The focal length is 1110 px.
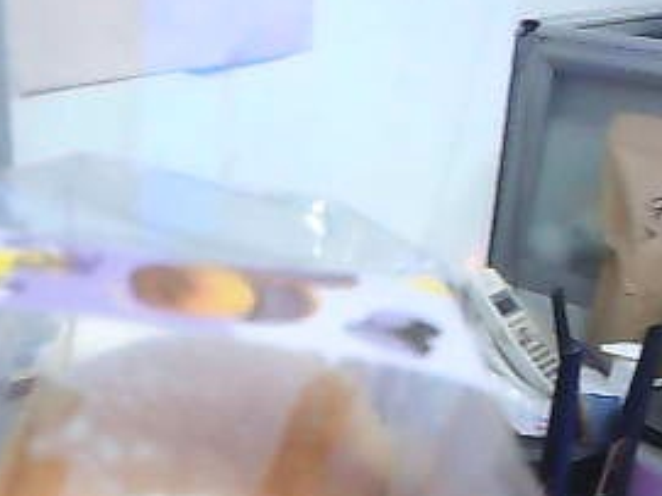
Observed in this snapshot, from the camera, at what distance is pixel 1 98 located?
2.450 feet

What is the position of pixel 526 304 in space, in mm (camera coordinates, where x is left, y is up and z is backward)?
(-221, -64, -1276)

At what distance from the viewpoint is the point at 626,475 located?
0.963 metres

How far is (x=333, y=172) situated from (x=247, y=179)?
0.366 feet

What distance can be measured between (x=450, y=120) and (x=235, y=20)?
0.333m

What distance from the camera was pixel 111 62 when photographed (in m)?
0.797

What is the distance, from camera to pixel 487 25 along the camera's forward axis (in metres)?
1.147

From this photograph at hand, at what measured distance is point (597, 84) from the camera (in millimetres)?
1340

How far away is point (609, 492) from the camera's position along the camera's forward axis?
957 millimetres

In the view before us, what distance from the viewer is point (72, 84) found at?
0.776 meters

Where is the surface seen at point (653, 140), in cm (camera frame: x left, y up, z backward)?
(-34.5, 11.5, -122.9)

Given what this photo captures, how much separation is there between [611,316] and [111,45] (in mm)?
689

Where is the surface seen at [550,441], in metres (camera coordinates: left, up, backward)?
(-0.161, -0.142, -0.823)

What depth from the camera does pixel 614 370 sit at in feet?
3.522

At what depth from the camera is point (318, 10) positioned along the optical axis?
950 mm
